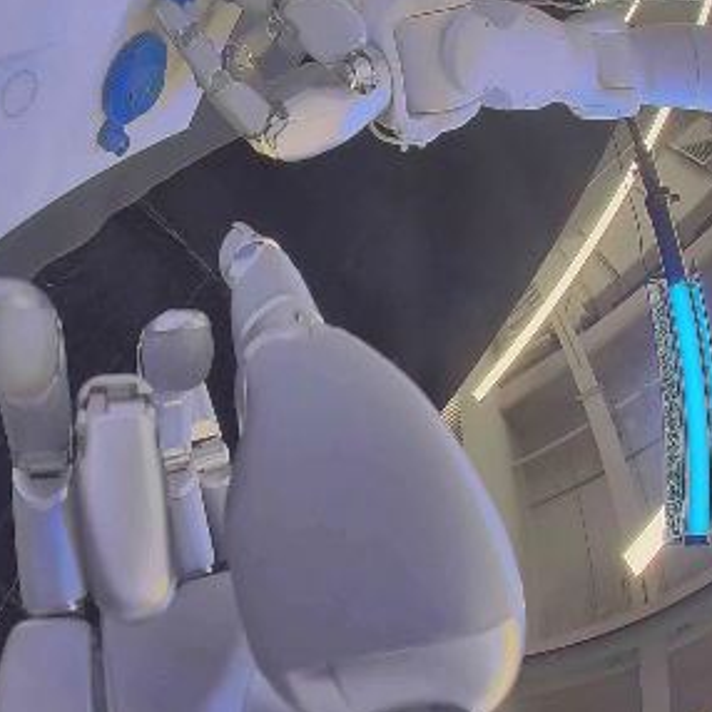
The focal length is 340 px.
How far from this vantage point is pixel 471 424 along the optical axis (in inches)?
89.96

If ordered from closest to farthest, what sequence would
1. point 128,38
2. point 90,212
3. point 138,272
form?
point 128,38 < point 90,212 < point 138,272

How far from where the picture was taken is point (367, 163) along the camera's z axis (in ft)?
2.787

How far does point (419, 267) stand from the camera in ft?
3.405

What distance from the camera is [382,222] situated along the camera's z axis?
947 millimetres

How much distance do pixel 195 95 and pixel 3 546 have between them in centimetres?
74.9

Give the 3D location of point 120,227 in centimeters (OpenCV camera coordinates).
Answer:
(-51.4, -24.0, 60.8)

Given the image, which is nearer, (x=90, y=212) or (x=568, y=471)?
(x=90, y=212)

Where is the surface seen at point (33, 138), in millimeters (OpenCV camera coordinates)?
(-185, -111, 123)

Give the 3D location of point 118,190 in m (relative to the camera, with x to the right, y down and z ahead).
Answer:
(-0.239, -0.143, 0.274)

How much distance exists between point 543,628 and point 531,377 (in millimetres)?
1570

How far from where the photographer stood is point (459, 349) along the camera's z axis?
1234mm

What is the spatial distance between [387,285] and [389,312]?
3.23 inches

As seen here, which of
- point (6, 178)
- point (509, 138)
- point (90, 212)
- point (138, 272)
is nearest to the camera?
point (6, 178)

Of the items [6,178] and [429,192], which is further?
[429,192]

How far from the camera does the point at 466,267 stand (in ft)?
3.477

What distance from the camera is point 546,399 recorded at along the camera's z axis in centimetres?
268.3

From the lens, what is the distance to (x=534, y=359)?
2782 mm

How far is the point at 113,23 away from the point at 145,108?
0.069 meters

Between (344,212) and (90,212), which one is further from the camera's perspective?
(344,212)

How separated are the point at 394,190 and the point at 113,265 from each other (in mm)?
734

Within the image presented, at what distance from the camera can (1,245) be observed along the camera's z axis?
13.9 cm

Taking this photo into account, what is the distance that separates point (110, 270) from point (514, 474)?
9.561 ft
